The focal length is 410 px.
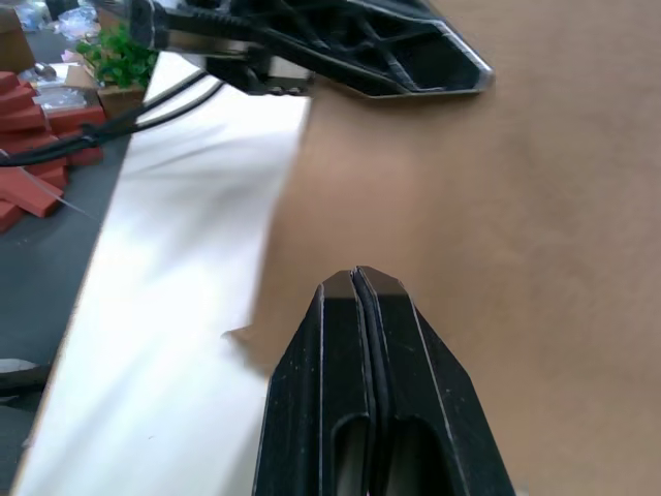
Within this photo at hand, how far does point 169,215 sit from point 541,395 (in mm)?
199

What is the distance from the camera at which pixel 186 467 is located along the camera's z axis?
0.446 feet

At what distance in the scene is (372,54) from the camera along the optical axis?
0.11 m

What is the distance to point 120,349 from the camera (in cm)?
17.0

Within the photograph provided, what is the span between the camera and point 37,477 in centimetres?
13.4

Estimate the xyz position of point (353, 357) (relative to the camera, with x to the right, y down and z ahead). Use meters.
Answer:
(0.004, 0.017, 0.063)

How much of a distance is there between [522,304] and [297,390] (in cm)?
5.8

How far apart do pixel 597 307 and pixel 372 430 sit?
0.202ft

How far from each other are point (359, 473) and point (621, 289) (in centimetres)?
6.9

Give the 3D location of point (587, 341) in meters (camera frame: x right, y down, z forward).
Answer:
(0.056, 0.020, 0.086)

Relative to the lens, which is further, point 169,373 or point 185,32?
point 169,373

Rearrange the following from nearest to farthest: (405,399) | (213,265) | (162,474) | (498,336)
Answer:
(405,399), (498,336), (162,474), (213,265)

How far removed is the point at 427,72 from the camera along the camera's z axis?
10.7 centimetres

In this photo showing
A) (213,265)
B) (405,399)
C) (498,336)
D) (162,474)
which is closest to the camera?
(405,399)

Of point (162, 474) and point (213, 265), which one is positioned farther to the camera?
point (213, 265)

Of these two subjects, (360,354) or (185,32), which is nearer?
(360,354)

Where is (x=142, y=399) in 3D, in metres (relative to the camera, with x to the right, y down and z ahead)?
(-0.069, 0.057, 0.153)

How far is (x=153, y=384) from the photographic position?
15.7 cm

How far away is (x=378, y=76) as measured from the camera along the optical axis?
0.367 ft

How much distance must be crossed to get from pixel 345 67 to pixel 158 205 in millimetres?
157

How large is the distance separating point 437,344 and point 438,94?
0.233 feet

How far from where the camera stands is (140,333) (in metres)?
0.17

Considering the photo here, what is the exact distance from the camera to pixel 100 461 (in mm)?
138
